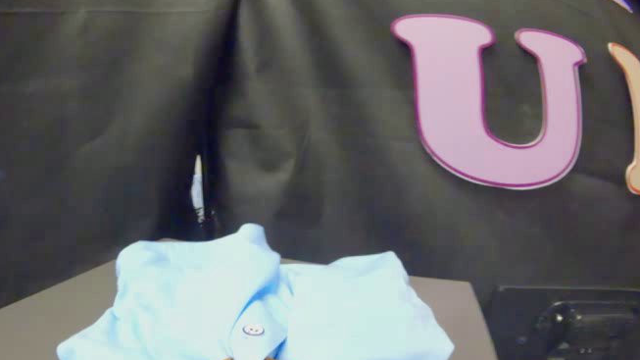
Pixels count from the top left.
From the viewpoint of this shot, is the point at (5, 94) under 0.1 m away?
no
From the viewpoint of this shot, is the point at (119, 24) under 0.5 m away?
yes
From the viewpoint of this shot, is the point at (105, 12) under 0.5 m away?
yes
